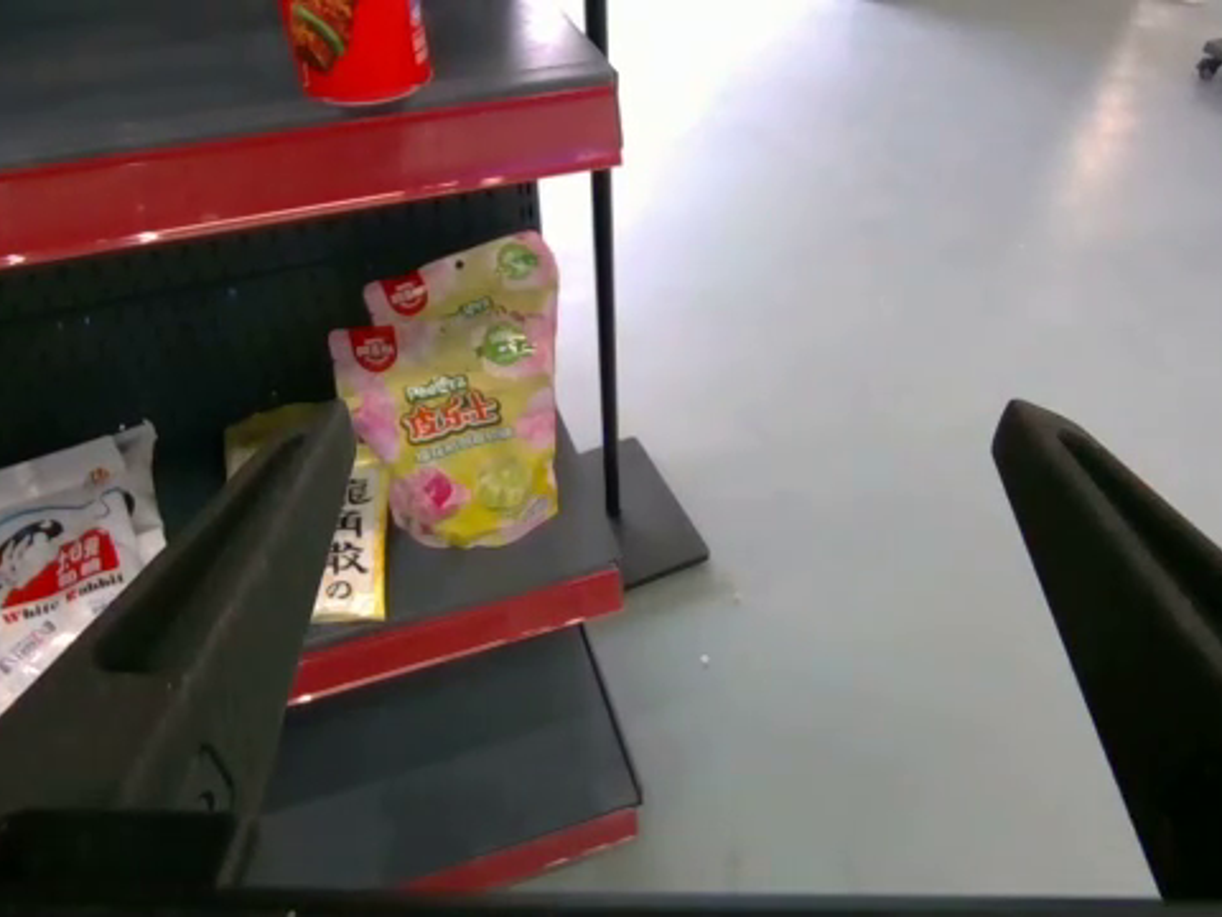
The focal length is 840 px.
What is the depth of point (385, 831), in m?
1.001
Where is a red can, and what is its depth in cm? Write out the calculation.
Pixel: (350, 75)
Edges: (294, 52), (426, 52)
Size in the image = 426 - 294 = 132 px
True size ≈ 6.2 cm
Distance from the camera = focal length × true size / size in the image = 840 × 6.2 / 132 = 39.5 cm
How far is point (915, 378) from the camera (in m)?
1.784
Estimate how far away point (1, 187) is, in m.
0.369
